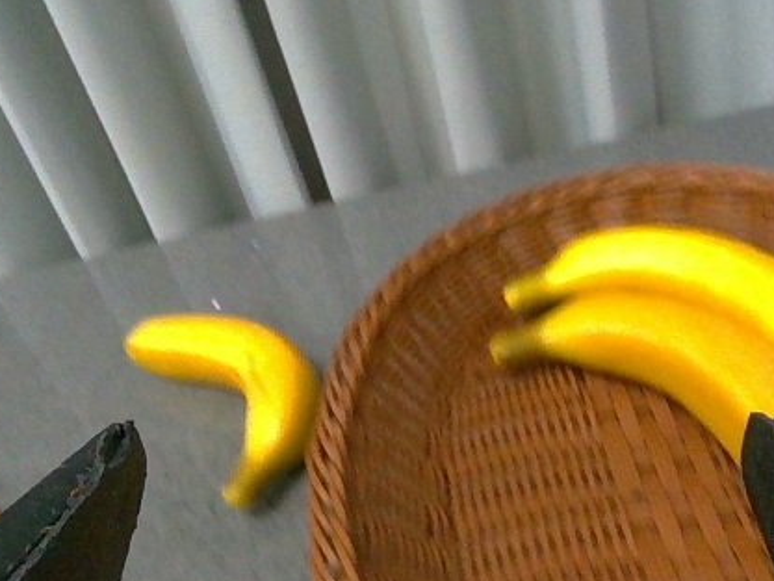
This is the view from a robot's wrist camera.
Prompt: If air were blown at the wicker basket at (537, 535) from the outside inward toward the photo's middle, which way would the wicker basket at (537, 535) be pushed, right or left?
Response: left

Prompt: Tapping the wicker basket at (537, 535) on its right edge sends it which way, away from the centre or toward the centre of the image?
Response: toward the centre

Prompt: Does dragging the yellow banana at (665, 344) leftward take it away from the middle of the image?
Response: no

